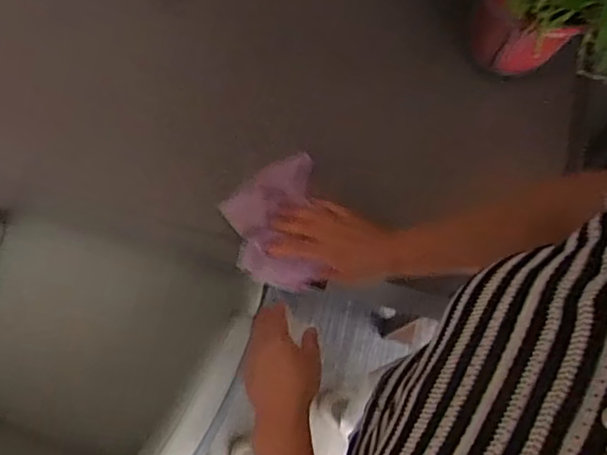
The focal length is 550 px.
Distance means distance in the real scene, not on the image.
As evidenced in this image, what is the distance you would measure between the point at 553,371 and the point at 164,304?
2.846 ft

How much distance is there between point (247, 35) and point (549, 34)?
42.1 cm

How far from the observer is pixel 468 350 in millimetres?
312

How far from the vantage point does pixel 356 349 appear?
131.9 cm

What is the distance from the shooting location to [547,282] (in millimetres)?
297

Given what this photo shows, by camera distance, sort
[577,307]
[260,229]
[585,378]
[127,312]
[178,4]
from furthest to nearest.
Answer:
[127,312] → [178,4] → [260,229] → [577,307] → [585,378]

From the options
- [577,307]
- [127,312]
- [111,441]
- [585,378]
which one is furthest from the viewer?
[127,312]

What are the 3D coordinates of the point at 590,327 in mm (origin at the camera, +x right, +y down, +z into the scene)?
(129, 45, 253)

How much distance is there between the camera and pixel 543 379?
0.258m

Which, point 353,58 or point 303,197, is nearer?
point 303,197

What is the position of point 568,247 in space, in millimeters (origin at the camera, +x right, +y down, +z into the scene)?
(149, 11, 315)

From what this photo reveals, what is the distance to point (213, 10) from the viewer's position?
2.607ft

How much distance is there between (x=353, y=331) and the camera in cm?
133.3

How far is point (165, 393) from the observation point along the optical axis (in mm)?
970

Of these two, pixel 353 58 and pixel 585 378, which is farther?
pixel 353 58

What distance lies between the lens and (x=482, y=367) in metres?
0.294

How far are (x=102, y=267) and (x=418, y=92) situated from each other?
25.32 inches

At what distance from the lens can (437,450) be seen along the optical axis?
0.919ft

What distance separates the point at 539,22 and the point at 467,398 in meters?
0.431

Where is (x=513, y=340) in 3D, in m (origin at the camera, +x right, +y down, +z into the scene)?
(0.108, 0.058, 0.289)

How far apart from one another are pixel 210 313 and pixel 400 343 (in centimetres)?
51.2

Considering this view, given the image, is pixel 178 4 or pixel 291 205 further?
pixel 178 4

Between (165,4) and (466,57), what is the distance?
0.445 metres
